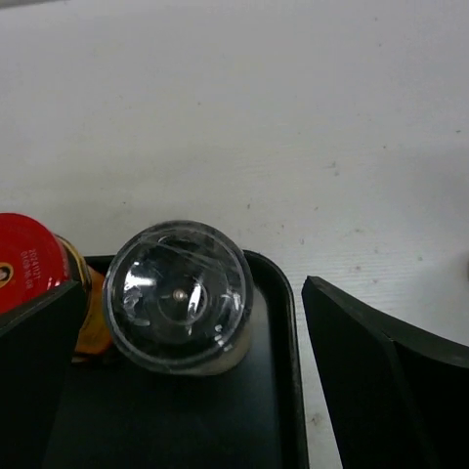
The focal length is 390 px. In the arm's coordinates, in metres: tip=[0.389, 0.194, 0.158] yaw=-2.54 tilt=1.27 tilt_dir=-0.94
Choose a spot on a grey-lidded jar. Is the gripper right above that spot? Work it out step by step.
Grey-lidded jar: pixel (178, 287)
Spot straight below the gripper: (194, 291)
Offset right in the picture ~ -0.007 m
Offset up in the picture ~ 0.001 m
Picture right, in the arm's axes = (cos(yaw), sin(yaw)) = (cos(-2.54), sin(-2.54)) = (-0.824, -0.566)
Picture up, in the arm's axes = (-sin(yaw), cos(yaw)) = (0.566, -0.824)
Move = offset right * picture right + offset up * picture up = -0.007 * (-0.824, -0.566) + 0.001 * (0.566, -0.824) = (0.006, 0.003) m
Goal = tip + move = (0.389, 0.194) + (0.006, 0.003) = (0.395, 0.197) m
Length of the move = sqrt(0.006**2 + 0.003**2) = 0.007 m
Lined up (within 0.02 m)? 0.007 < 0.02, so yes
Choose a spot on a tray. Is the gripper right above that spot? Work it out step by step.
Tray: pixel (126, 415)
Spot straight below the gripper: (194, 291)
Offset right in the picture ~ -0.069 m
Offset up in the picture ~ -0.051 m
Picture right, in the arm's axes = (cos(yaw), sin(yaw)) = (cos(-2.54), sin(-2.54)) = (-0.824, -0.566)
Picture up, in the arm's axes = (-sin(yaw), cos(yaw)) = (0.566, -0.824)
Move = offset right * picture right + offset up * picture up = -0.069 * (-0.824, -0.566) + (-0.051) * (0.566, -0.824) = (0.028, 0.081) m
Goal = tip + move = (0.389, 0.194) + (0.028, 0.081) = (0.417, 0.275) m
Length of the move = sqrt(0.028**2 + 0.081**2) = 0.086 m
Lined up (within 0.02 m)? 0.086 >= 0.02, so no
